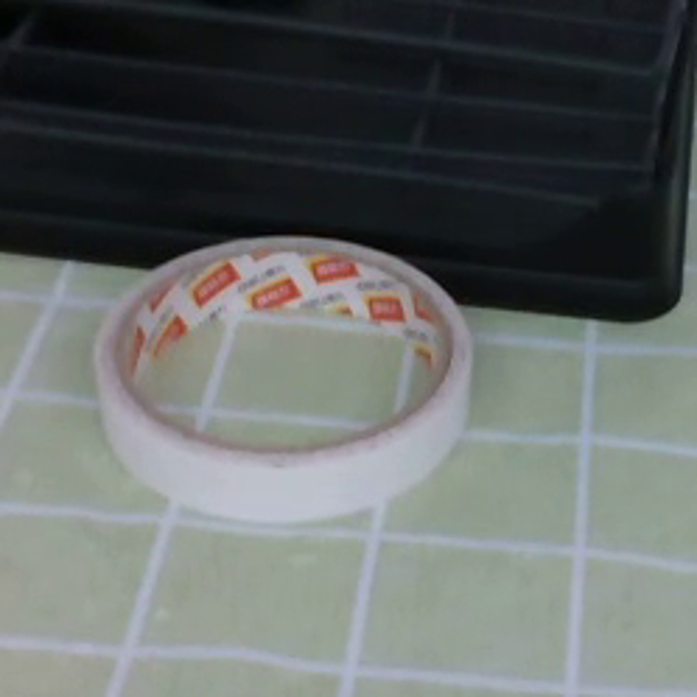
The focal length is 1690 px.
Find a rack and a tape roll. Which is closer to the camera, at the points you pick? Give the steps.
Rack: at (396, 32), depth ≈ 53.5 cm
Tape roll: at (264, 485), depth ≈ 39.4 cm
Compare the depths: 39.4 < 53.5
Closer to the camera: tape roll
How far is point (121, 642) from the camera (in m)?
0.369
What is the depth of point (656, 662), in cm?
38.2
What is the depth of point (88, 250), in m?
0.459
